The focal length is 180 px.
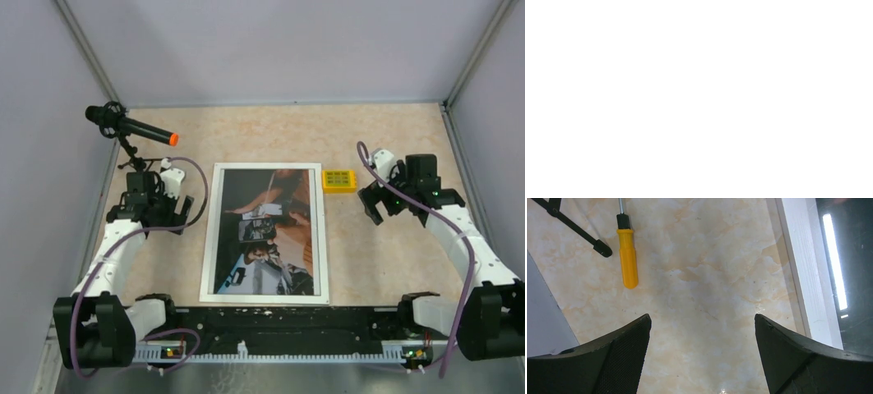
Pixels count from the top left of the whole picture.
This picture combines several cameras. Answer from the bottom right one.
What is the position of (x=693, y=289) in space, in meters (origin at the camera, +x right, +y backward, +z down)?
(-0.011, -0.227, -0.008)

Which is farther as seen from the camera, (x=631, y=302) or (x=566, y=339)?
(x=566, y=339)

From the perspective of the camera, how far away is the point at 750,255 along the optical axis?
20.5 centimetres

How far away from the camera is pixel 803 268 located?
18.6cm

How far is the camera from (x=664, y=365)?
0.267m

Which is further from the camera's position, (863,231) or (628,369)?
(863,231)

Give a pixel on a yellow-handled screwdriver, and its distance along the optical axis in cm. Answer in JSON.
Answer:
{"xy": [627, 255], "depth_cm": 21.2}

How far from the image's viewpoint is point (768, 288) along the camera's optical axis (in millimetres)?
211

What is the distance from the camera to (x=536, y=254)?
25.0cm

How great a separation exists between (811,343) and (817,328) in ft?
0.454

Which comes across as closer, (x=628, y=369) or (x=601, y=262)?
(x=628, y=369)

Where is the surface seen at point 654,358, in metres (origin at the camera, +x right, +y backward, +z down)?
(-0.074, -0.267, 0.095)

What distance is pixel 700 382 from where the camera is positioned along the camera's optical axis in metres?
0.264

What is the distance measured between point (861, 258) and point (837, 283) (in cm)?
3.3

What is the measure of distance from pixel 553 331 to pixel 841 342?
16.72 inches

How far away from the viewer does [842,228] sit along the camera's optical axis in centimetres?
18.2

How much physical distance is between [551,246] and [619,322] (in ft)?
0.459

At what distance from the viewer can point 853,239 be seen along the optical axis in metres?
0.183
